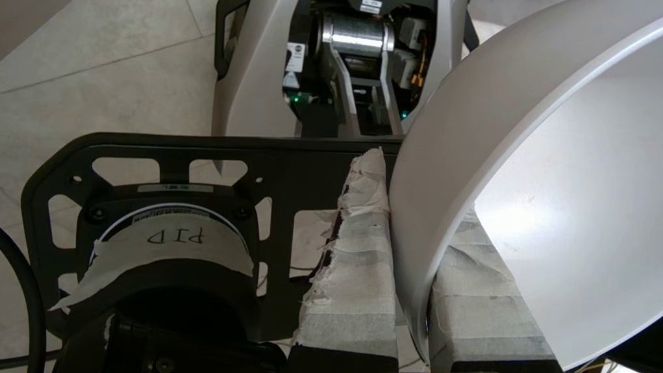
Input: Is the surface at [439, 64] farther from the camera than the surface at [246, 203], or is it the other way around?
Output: the surface at [439, 64]
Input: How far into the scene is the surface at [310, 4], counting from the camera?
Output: 85.4 cm
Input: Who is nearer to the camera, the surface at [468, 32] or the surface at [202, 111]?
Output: the surface at [468, 32]
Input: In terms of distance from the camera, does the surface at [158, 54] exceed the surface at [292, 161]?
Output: yes
